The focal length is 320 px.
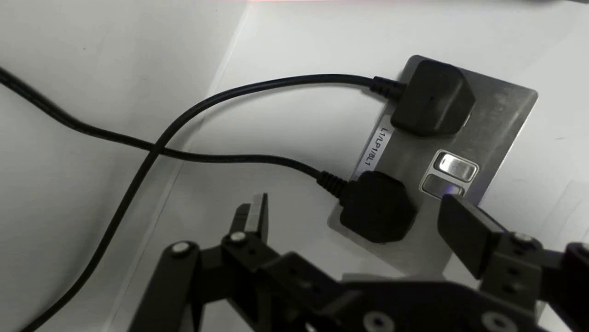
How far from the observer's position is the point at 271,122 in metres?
0.281

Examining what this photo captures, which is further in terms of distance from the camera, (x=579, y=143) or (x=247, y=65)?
(x=247, y=65)

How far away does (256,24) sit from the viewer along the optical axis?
29.6cm

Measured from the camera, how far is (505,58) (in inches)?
8.35

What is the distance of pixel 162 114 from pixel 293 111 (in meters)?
0.115

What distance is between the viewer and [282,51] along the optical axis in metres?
0.283

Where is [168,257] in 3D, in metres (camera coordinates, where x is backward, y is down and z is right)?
(-0.102, 0.030, -0.039)

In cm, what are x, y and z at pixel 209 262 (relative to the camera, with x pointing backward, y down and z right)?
(-10.9, 3.4, -2.8)

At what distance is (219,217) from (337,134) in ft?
0.447

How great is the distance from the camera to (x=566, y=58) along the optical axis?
0.198 metres

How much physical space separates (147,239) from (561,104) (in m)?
0.367

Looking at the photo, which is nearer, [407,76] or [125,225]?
[407,76]

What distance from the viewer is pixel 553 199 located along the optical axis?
0.641 feet

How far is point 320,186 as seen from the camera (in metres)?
0.260

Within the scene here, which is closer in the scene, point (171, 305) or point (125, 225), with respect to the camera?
point (171, 305)

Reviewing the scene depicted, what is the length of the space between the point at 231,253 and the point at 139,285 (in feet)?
0.946

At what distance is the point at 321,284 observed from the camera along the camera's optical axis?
8.4 centimetres

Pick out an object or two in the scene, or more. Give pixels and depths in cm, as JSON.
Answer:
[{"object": "metal wall socket plate", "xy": [499, 108], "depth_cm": 20.9}, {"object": "black plug", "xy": [377, 210], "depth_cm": 21.9}]
